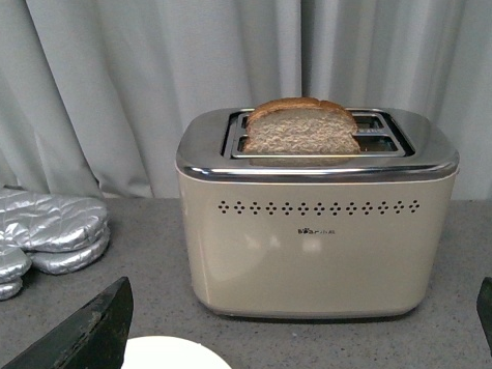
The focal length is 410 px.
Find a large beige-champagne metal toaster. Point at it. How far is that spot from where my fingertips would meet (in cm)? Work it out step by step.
Where the fingertips would meet: pixel (295, 288), depth ~ 10.0 cm
Large beige-champagne metal toaster: pixel (316, 243), depth ~ 36.8 cm
Ahead = object depth - fingertip depth = 36.8 - 10.0 = 26.8 cm
Right of the fingertips ~ 4.0 cm
Down from the fingertips ~ 2.0 cm
Total distance = sqrt(ahead**2 + right**2 + down**2) = sqrt(26.8**2 + 4.0**2 + 2.0**2) = 27.2 cm
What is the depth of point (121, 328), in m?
0.093
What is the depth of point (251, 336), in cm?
41.8
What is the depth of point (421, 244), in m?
0.371
